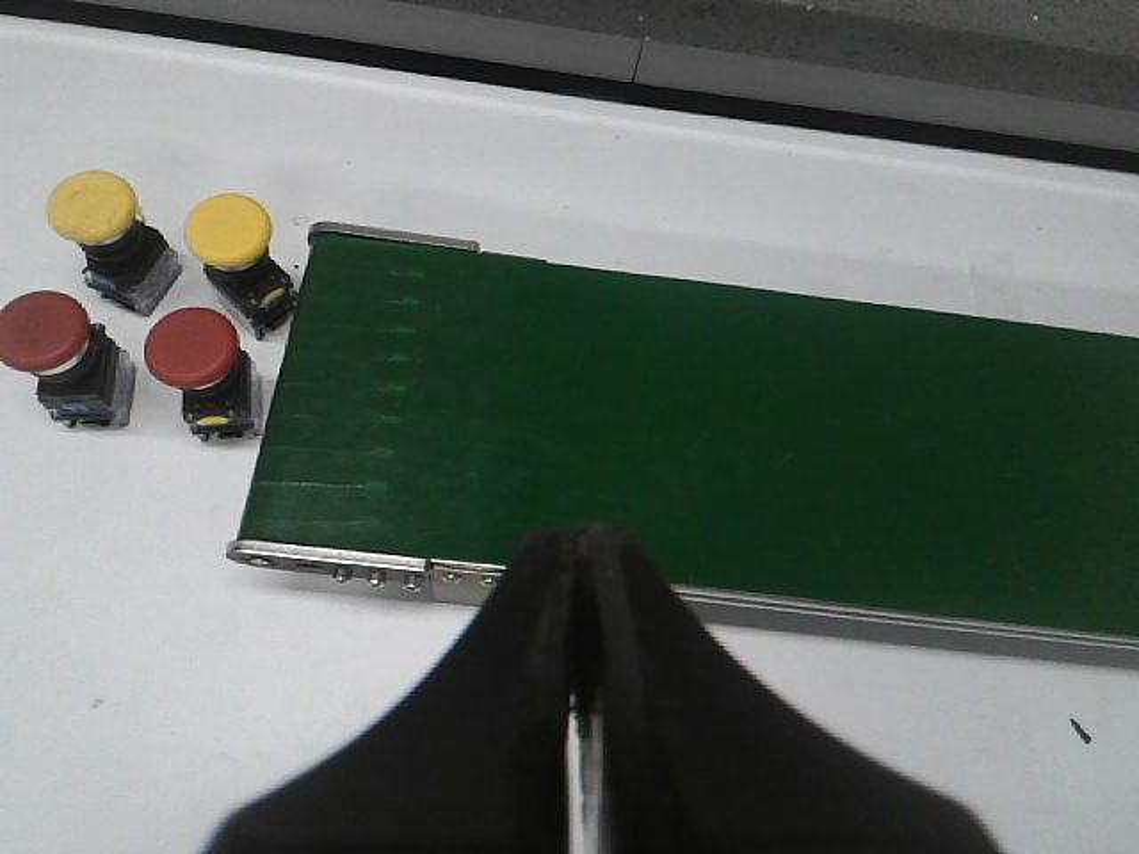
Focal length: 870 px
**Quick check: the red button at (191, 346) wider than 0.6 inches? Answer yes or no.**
yes

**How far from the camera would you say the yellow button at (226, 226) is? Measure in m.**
0.397 meters

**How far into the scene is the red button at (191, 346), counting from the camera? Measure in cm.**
37.2 centimeters

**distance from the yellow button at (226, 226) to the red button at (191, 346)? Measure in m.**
0.061 meters

